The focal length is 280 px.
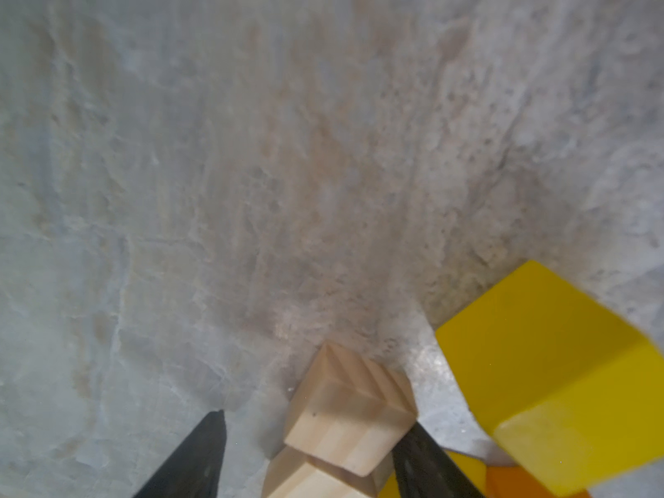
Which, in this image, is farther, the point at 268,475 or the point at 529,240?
the point at 268,475

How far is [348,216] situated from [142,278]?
0.063 m

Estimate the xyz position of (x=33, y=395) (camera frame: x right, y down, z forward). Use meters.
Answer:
(-0.117, 0.053, 0.097)

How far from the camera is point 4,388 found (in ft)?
0.314

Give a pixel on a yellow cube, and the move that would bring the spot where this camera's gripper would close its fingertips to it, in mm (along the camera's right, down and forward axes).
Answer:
(561, 374), offset (52, -34, -35)

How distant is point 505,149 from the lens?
0.219 ft

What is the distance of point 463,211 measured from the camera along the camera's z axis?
0.071 metres

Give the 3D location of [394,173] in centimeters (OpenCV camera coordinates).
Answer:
(1.4, -1.6, 6.8)

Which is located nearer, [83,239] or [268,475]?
[83,239]

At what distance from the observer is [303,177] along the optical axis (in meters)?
0.069

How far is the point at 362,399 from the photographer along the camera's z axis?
0.244ft

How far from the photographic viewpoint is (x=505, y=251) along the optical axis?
75mm

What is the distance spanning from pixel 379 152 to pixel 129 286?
0.261 ft

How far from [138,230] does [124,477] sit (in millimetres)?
116

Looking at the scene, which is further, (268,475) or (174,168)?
(268,475)

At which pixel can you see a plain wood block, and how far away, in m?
(347, 414), 0.076 m

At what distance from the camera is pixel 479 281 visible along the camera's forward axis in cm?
7.8

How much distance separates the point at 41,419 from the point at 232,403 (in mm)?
85

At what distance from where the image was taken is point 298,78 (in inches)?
2.43
